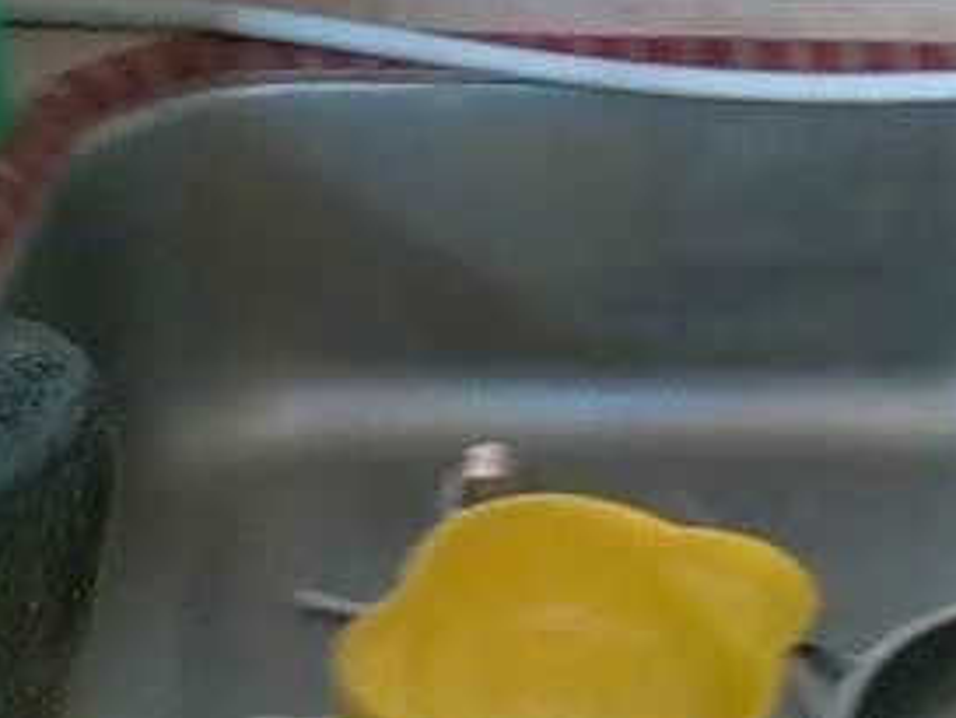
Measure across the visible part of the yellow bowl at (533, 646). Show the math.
True size ≈ 13.0 cm
Edges: (334, 646), (800, 646)
Apparent size = 800 − 334 = 466 px
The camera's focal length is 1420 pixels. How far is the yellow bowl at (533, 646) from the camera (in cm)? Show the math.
Distance = focal length × true size / apparent size = 1420 × 13.0 / 466 = 39.6 cm
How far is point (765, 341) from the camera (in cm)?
52.8
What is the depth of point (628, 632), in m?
0.406
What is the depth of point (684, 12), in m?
0.519
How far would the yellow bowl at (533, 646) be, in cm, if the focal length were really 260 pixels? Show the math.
Distance = focal length × true size / apparent size = 260 × 13.0 / 466 = 7.3 cm
